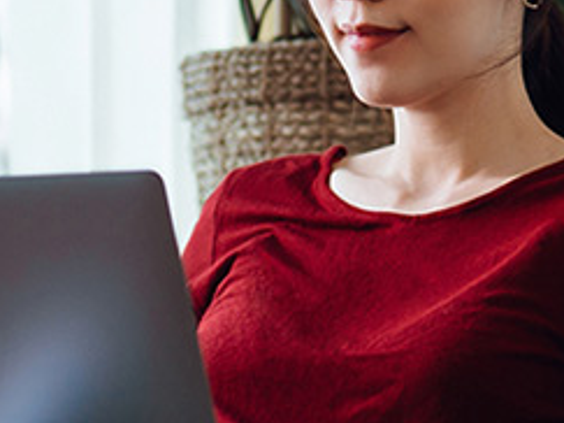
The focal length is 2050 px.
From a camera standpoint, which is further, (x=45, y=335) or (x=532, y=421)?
(x=532, y=421)

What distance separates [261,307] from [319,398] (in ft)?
0.38

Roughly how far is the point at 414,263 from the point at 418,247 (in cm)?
2

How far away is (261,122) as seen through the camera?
2.09m

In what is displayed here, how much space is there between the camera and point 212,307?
171 cm

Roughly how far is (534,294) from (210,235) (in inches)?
14.9

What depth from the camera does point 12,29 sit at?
7.73ft

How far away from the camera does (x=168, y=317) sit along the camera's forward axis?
119 centimetres

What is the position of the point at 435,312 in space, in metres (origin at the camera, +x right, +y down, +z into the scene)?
(0.11, 0.08, 1.53)

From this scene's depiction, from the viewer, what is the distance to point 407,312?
5.11 ft

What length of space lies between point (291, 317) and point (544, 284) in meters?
0.21

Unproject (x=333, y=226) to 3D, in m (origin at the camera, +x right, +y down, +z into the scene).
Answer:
(0.04, 0.01, 1.67)

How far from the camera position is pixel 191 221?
8.20ft

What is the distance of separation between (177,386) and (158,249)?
0.08 metres

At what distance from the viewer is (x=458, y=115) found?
166 centimetres

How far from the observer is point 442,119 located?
65.7 inches

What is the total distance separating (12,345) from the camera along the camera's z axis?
123 centimetres

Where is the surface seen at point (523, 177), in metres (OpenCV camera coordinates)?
(0.19, -0.03, 1.61)

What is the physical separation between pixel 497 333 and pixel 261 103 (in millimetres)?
645

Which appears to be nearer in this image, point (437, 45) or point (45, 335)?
point (45, 335)
